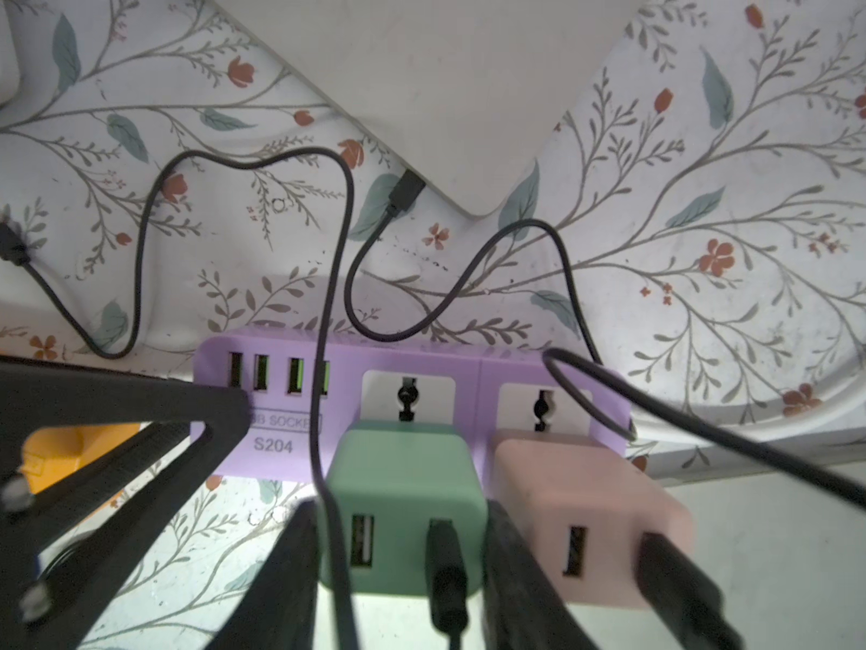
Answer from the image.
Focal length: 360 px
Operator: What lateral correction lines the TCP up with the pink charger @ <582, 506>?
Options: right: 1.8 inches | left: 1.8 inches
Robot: right: 1.8 inches
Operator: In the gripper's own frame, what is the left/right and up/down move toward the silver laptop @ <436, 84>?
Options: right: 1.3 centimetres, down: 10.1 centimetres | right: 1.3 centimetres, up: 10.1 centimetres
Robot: right: 1.3 centimetres, up: 10.1 centimetres
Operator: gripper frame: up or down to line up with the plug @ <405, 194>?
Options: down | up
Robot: up
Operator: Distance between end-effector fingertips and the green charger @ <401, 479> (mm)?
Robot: 15 millimetres
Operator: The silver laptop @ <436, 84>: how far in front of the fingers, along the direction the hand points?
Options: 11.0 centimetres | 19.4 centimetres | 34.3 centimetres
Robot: 11.0 centimetres
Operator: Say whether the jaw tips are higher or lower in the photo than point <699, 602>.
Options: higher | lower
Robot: higher
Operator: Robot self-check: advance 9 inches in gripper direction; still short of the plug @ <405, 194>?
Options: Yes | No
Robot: No
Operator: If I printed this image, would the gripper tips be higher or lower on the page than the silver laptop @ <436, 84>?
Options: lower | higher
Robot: lower
